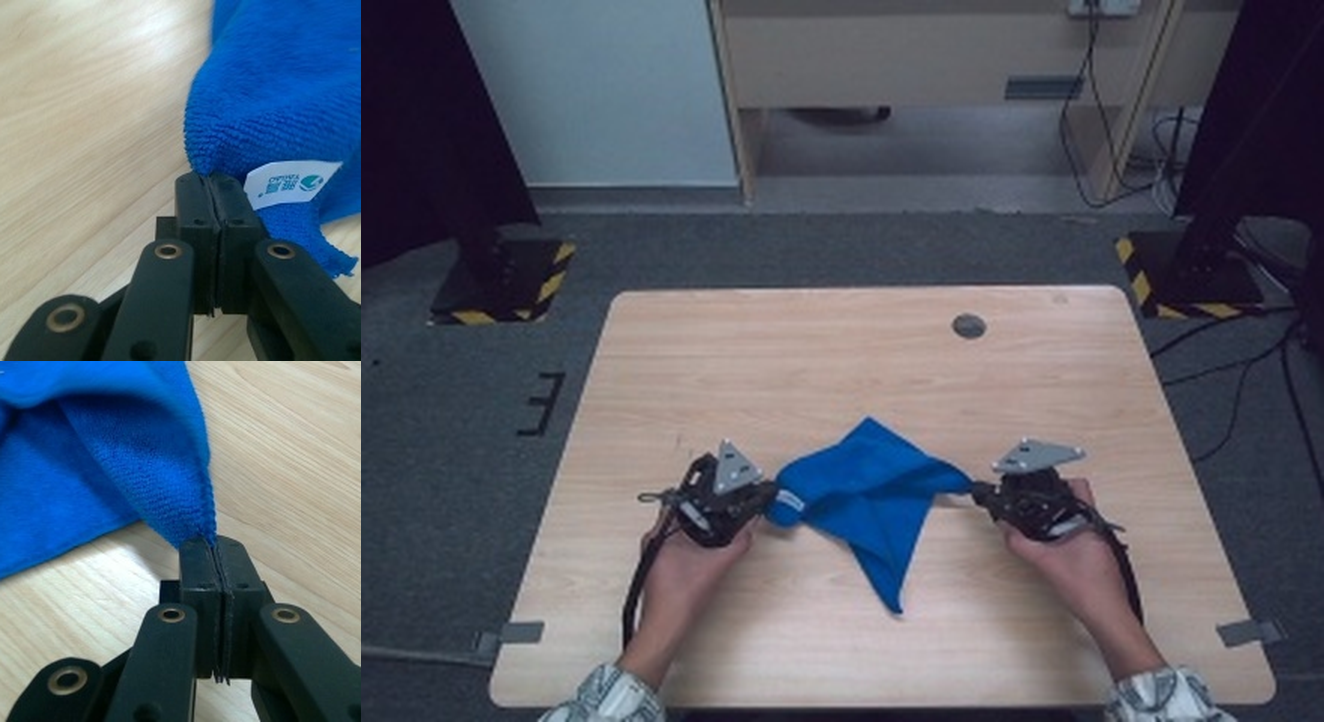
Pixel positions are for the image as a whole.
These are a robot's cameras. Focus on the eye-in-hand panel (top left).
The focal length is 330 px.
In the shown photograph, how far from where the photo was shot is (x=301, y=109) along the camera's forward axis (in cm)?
10.9

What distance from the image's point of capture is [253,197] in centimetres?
11.3

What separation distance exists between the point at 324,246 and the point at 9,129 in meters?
0.161

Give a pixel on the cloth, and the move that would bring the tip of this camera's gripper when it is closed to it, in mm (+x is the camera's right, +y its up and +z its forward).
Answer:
[316, 91], offset (50, 44, 22)

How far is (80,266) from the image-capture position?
133 mm

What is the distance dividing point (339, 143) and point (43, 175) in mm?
129

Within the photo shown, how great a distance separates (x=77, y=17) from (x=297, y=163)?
0.191m

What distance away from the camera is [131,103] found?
177mm

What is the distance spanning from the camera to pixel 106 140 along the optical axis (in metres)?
0.165

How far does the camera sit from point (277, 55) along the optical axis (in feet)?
0.490

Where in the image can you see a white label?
(291, 182)

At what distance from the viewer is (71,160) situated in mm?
160

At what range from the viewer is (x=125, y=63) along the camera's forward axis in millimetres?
193

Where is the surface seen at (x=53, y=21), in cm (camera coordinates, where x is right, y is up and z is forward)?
(-8.7, 10.9, 22.0)

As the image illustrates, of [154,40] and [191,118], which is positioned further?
[154,40]

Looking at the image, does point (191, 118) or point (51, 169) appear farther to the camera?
point (51, 169)

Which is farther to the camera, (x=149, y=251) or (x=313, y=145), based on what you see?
(x=313, y=145)

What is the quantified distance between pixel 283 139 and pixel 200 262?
0.049 metres

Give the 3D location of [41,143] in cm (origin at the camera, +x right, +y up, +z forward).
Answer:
(-7.2, 1.9, 16.7)
